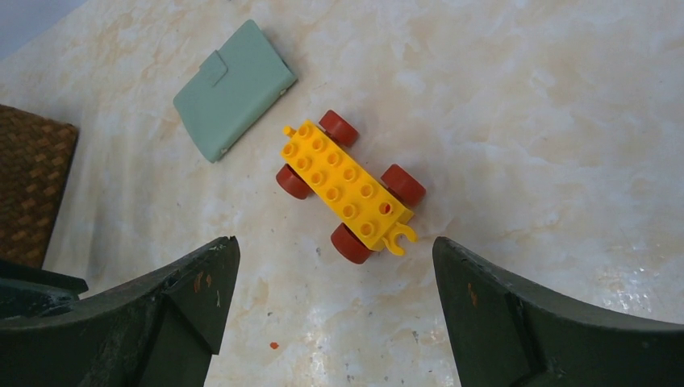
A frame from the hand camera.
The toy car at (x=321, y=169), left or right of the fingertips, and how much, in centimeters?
Left by 0.9 cm
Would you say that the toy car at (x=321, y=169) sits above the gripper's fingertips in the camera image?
Yes
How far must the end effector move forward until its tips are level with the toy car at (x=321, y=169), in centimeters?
7.8 cm
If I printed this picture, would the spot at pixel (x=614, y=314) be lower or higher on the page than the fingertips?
Lower
